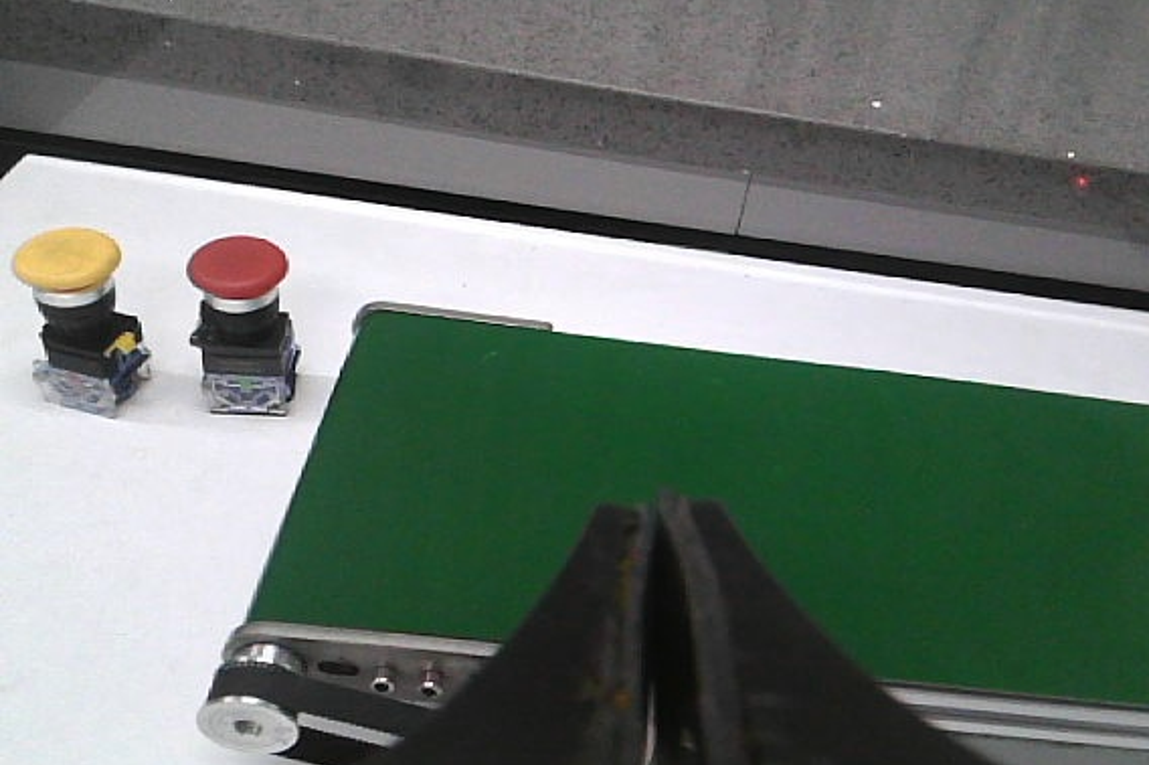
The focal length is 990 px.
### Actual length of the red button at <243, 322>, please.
Approximately 3.2 inches.

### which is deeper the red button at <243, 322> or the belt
The red button.

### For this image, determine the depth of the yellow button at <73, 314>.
Approximately 15.9 inches.

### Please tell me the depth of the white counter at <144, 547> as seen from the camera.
Approximately 15.2 inches.

